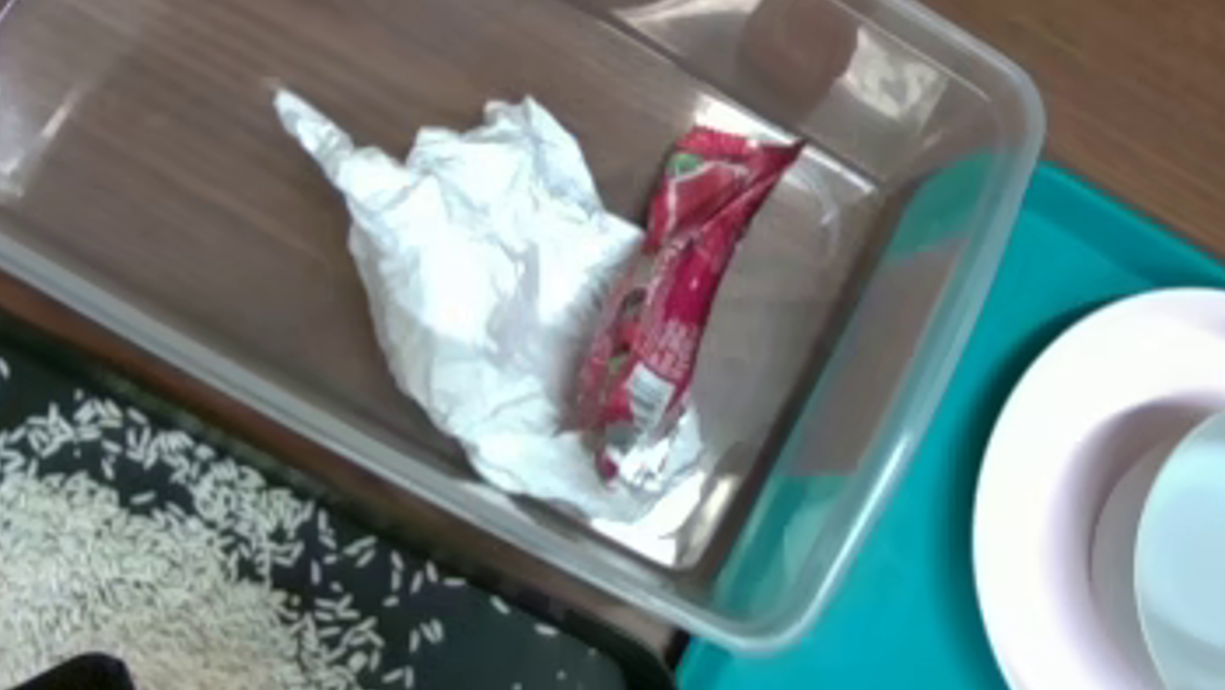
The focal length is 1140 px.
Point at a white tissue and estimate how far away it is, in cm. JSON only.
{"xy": [491, 246], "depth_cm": 34.6}
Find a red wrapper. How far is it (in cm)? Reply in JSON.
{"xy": [726, 169], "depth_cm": 39.2}
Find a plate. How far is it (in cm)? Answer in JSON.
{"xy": [1184, 352], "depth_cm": 42.0}
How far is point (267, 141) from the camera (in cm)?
37.9
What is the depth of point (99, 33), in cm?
37.3
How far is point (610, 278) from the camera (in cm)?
36.8
